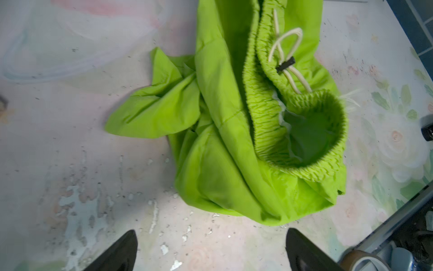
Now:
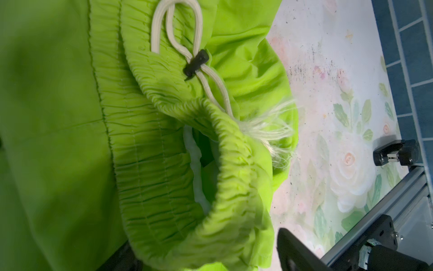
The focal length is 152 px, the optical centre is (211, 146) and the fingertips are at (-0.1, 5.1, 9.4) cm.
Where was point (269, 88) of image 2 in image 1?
[320, 84]
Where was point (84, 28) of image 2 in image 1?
[228, 66]
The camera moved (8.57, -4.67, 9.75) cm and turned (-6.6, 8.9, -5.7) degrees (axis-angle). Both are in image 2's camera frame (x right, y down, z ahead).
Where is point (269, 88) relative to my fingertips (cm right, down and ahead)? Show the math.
Match in image 1: (320, 84)
Lens distortion: small
With the camera's turn undone = (320, 84) rotated by (6.6, -8.9, 5.7) degrees = (298, 79)
Parallax in x = 298 - 269 = 29 px
Pixels from centre = 298 - 211 = 87 px
Depth = (focal length × move right - pixels from centre × move ahead) / parallax = (152 × 8.57 - 87 × 9.75) / 29 = (1302.64 - 848.25) / 29 = 454.39 / 29 = 15.7 cm
Right of the camera ≈ 6.0 cm
Down from the camera ≈ -5.6 cm
From the fingertips = (right, down, depth) - fingertips = (6.0, -5.6, 15.7) - (-0.1, 5.1, 9.4) = (6.1, -10.7, 6.3) cm
Would closing now pinch that exact spot? no
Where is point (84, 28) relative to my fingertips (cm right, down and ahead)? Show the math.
Match in image 1: (228, 66)
Lens distortion: small
With the camera's turn undone = (228, 66) rotated by (6.6, -8.9, 5.7) degrees = (214, 44)
Parallax in x = 214 - 84 = 130 px
Pixels from centre = 214 - 211 = 3 px
Depth = (focal length × move right - pixels from centre × move ahead) / parallax = (152 × 8.57 - 3 × 9.75) / 130 = (1302.64 - 29.25) / 130 = 1273.39 / 130 = 9.8 cm
Right of the camera ≈ -8.1 cm
Down from the camera ≈ -7.1 cm
From the fingertips = (right, down, depth) - fingertips = (-8.1, -7.1, 9.8) - (-0.1, 5.1, 9.4) = (-8.0, -12.2, 0.4) cm
Would closing now pinch that exact spot? no
